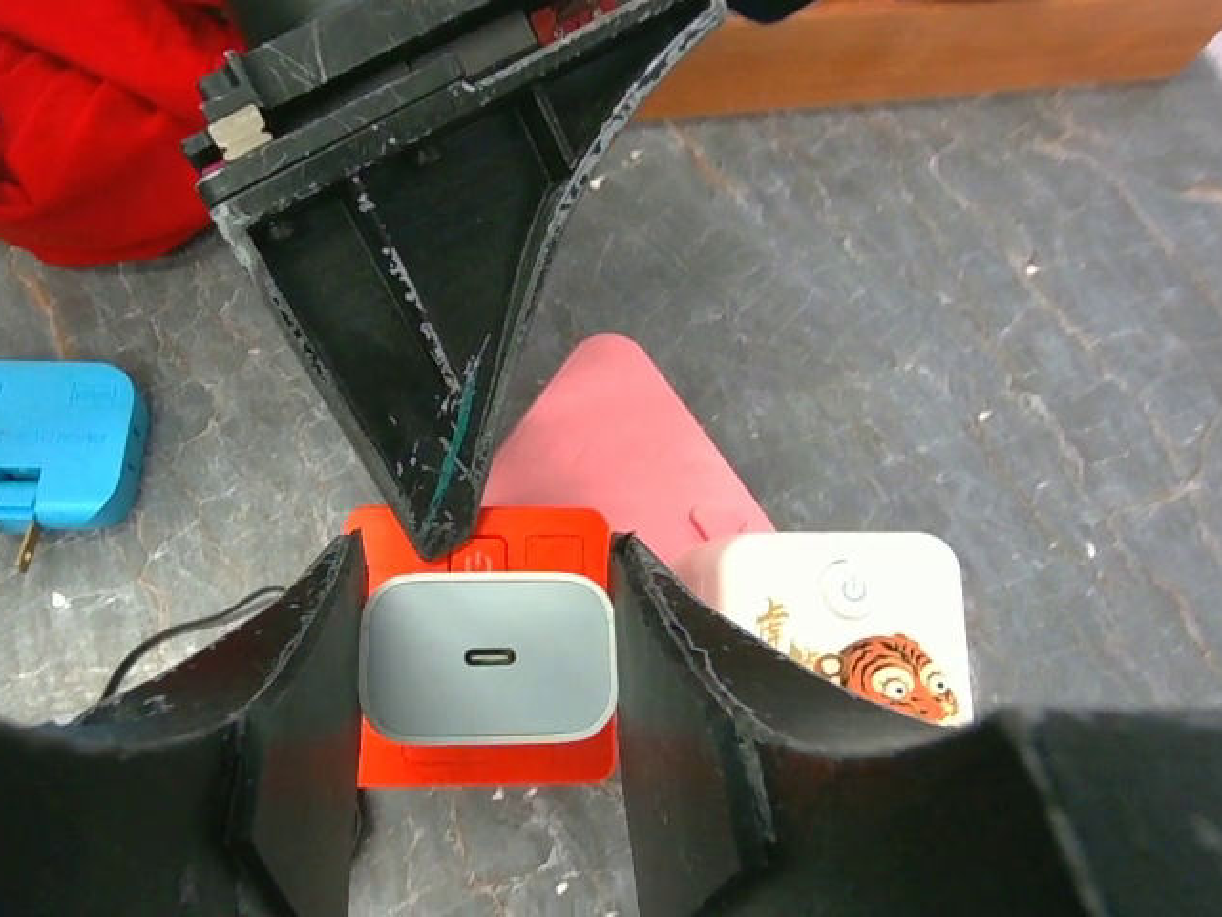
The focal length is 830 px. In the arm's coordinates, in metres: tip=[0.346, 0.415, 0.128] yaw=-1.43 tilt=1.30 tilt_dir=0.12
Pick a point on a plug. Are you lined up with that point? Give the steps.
Plug: at (33, 447)
Going straight down, the gripper lands at: (460, 671)
Gap right in the picture ≈ -0.140 m
Gap up in the picture ≈ 0.066 m
Picture right, in the arm's axes = (cos(yaw), sin(yaw)) = (cos(-1.43), sin(-1.43)) = (0.140, -0.990)
Picture up, in the arm's axes = (-sin(yaw), cos(yaw)) = (0.990, 0.140)
Move = gap right × picture right + gap up × picture up = -0.140 × (0.140, -0.990) + 0.066 × (0.990, 0.140) = (0.046, 0.148) m
Target = tip + move = (0.346, 0.415) + (0.046, 0.148) = (0.392, 0.563) m
Length of the move = √(0.046² + 0.148²) = 0.155 m
Lined up (within 0.02 m)? 0.155 ≥ 0.02, so no
